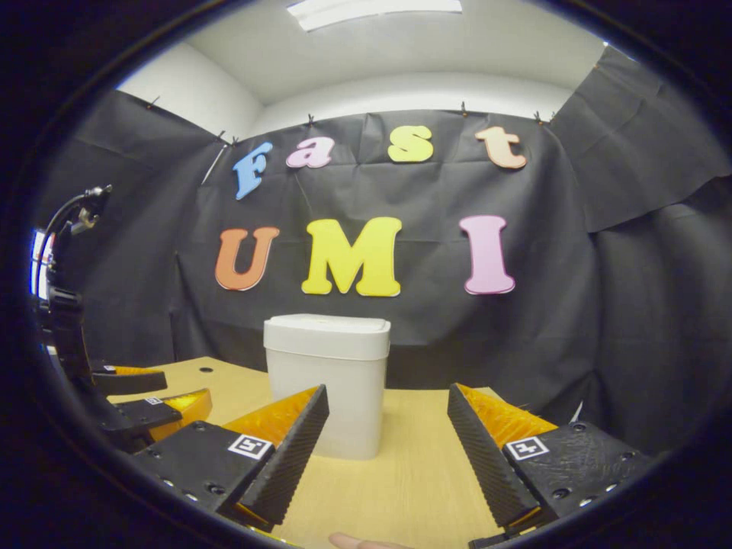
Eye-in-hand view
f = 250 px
Input: I need to know which is nearer the camera, the spot at pixel (223,174) or the spot at pixel (399,456).
a: the spot at pixel (223,174) b: the spot at pixel (399,456)
Output: b
Input: From where the camera is, is the spot at pixel (232,163) the more distant one compared to the spot at pixel (432,199)?
a: No b: Yes
Output: b
Input: need distance the spot at pixel (489,301) to the spot at pixel (299,364)
a: 118.9 cm b: 230.9 cm c: 448.5 cm d: 61.2 cm
Output: d
Input: What is the depth value of the spot at pixel (489,301)?
a: 104.2 cm b: 69.5 cm
Output: b
Input: What distance separates the spot at pixel (299,364) from the camera?
a: 50.3 cm b: 33.7 cm
Output: b
Input: What's the distance from my viewpoint to the spot at pixel (522,442)?
a: 5.5 cm b: 8.6 cm c: 13.4 cm
Output: a
